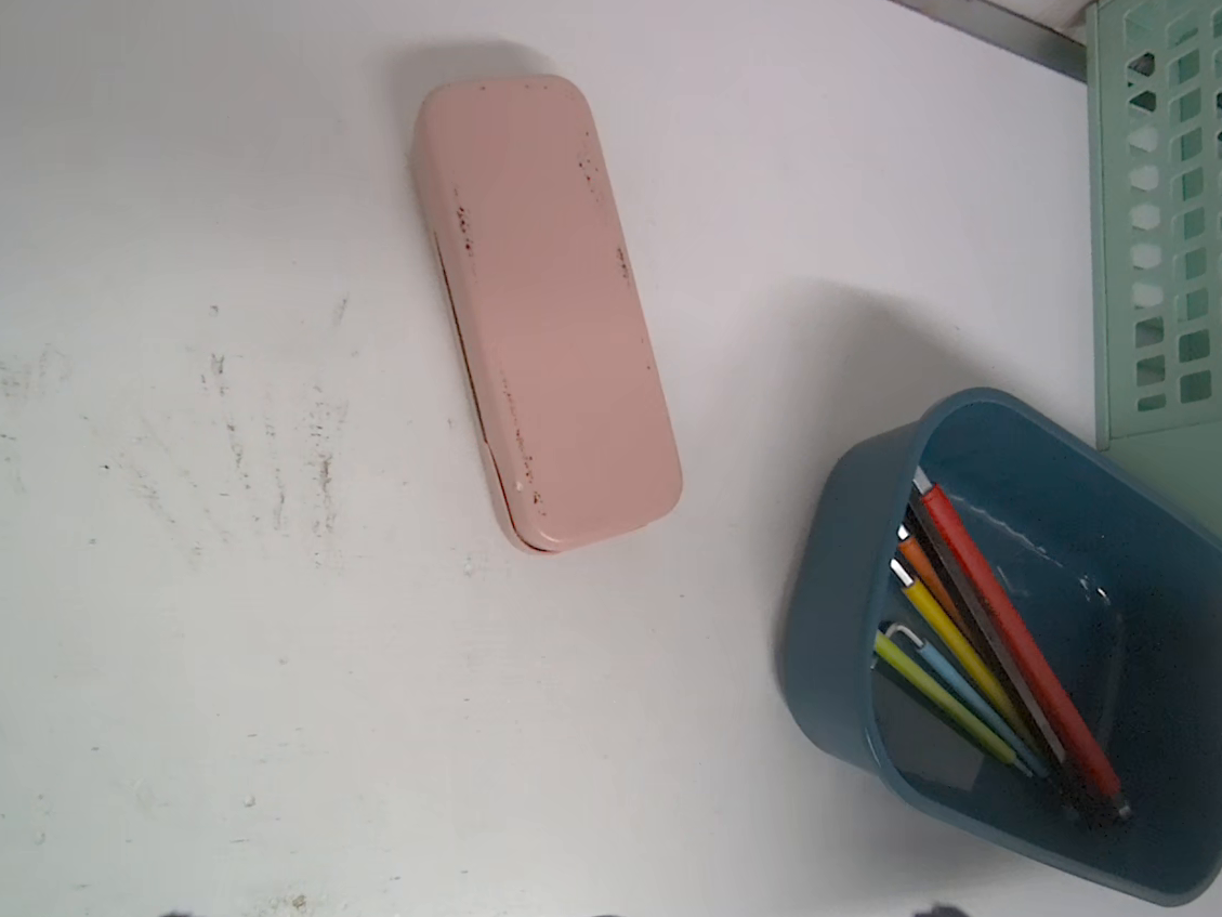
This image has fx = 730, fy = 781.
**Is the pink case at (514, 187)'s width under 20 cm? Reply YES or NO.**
YES

